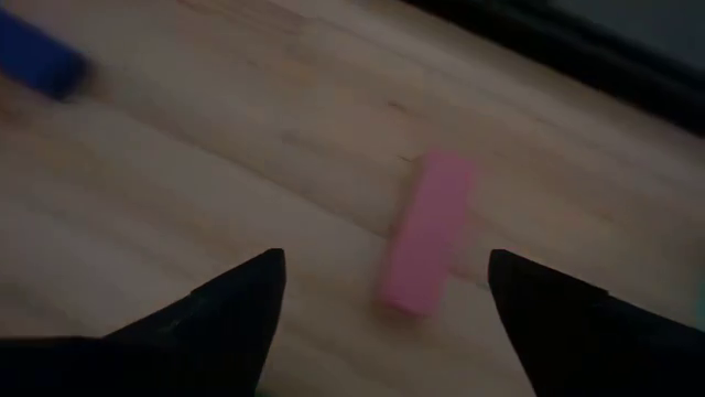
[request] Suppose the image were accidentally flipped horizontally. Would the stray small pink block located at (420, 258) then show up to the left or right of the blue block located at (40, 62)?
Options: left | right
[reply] left
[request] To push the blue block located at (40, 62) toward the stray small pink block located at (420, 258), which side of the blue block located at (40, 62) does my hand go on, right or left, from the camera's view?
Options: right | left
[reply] left
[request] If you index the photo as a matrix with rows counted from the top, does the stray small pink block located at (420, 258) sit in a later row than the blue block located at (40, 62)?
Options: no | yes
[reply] yes
